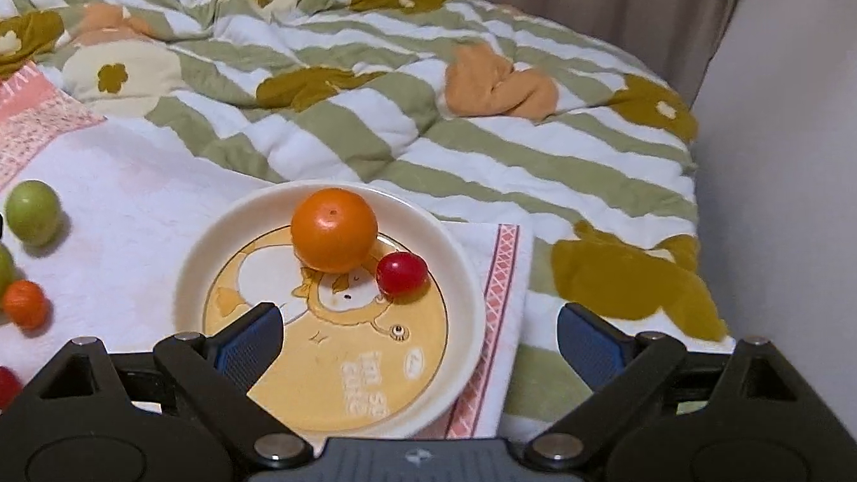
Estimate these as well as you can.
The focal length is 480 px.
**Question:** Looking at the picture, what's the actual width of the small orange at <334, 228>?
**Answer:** Best guess: 0.059 m.

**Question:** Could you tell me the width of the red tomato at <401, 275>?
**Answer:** Best guess: 0.035 m.

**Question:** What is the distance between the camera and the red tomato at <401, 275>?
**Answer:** It's 0.318 m away.

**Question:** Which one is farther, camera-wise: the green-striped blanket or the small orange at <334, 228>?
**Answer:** That's the green-striped blanket.

